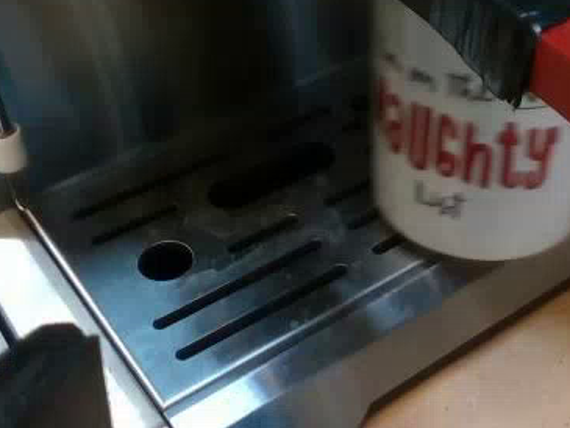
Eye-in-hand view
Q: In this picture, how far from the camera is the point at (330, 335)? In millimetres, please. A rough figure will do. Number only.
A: 315
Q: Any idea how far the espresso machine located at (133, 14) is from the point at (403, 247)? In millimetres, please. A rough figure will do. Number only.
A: 127
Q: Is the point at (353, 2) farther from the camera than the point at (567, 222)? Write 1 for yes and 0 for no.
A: 1
